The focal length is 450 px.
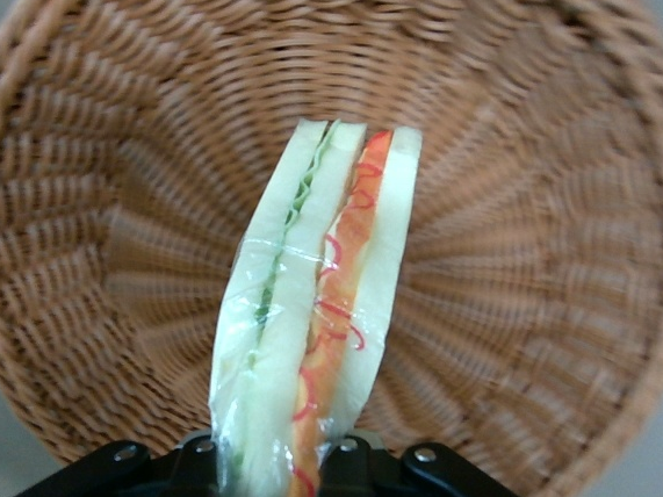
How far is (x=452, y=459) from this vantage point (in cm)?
10.7

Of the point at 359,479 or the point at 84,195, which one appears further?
the point at 84,195

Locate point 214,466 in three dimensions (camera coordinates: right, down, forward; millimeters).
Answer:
(-29, 54, 108)

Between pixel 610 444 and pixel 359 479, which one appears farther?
pixel 610 444

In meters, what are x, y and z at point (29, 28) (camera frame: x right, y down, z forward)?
(-0.104, -0.075, 0.156)

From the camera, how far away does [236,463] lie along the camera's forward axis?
114 millimetres

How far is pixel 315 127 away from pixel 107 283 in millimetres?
134

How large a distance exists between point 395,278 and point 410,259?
0.258ft

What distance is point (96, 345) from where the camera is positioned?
22.0 centimetres

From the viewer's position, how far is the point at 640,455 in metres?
0.246

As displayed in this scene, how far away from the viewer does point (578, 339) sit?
204 mm

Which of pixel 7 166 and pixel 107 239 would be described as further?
pixel 107 239

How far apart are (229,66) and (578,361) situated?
203 mm

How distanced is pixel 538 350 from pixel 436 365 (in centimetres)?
5.0

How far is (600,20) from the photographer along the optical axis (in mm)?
151

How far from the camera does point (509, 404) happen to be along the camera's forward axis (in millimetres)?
223

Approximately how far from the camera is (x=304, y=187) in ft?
0.511

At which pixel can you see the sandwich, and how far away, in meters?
(312, 353), 0.126 meters
